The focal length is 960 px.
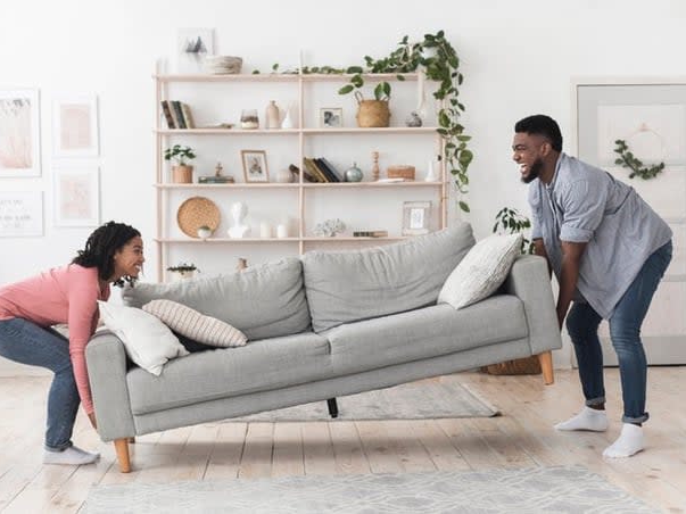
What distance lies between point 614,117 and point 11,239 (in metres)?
4.16

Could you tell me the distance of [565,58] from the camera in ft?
21.6

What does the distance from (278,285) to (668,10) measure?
3.75 meters

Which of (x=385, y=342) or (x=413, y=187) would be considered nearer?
(x=385, y=342)

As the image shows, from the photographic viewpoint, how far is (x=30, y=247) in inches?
255

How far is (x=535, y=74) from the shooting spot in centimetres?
658

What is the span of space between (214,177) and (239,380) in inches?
112

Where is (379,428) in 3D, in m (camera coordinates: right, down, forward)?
(0.17, 0.81, 4.56)

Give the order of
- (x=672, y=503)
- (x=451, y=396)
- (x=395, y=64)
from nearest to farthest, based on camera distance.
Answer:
(x=672, y=503)
(x=451, y=396)
(x=395, y=64)

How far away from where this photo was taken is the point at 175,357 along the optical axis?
12.5 ft

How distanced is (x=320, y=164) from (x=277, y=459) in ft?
9.41

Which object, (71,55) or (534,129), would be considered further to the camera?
(71,55)

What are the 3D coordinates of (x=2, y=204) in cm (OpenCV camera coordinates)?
(-230, -36, 647)

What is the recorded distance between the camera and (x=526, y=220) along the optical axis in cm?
654

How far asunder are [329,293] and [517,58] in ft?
9.36

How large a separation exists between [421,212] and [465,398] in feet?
5.46

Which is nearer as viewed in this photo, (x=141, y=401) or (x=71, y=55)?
(x=141, y=401)

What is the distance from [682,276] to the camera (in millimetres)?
6618

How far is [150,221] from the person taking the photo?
21.4ft

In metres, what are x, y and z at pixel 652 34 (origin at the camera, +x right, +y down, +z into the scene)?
(2.10, -1.51, 6.59)

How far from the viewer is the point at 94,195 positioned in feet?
21.3

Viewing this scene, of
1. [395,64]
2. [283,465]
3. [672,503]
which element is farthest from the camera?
[395,64]

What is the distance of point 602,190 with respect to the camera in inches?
155
